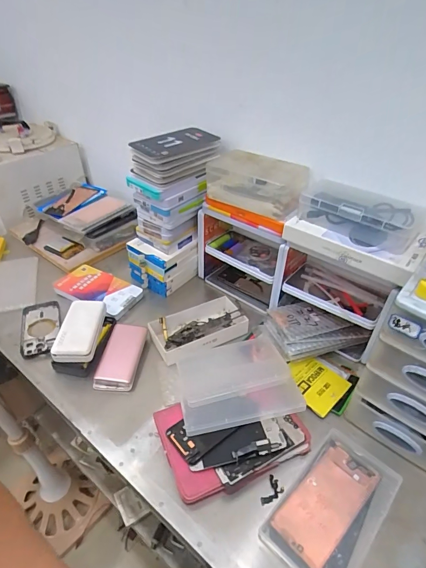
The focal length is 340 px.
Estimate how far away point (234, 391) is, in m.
0.55
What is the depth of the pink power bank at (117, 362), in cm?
63.9
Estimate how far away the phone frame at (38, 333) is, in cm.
70.1
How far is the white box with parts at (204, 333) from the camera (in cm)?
68.7
